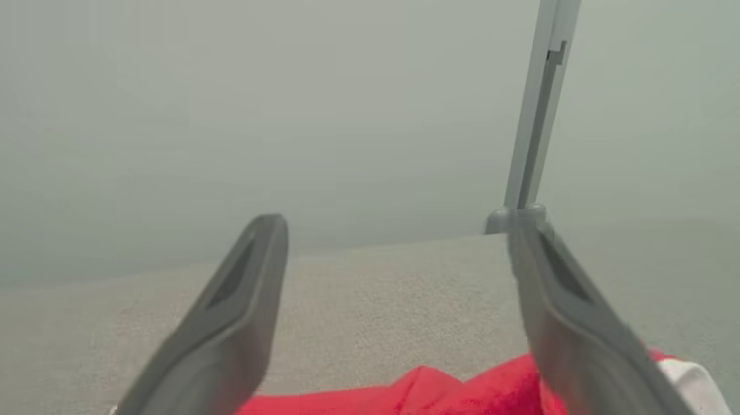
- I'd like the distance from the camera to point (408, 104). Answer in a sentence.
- It's roughly 0.752 m from the lens.
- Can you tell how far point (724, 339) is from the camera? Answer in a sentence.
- That's 0.394 m.
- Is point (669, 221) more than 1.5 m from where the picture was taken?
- No.
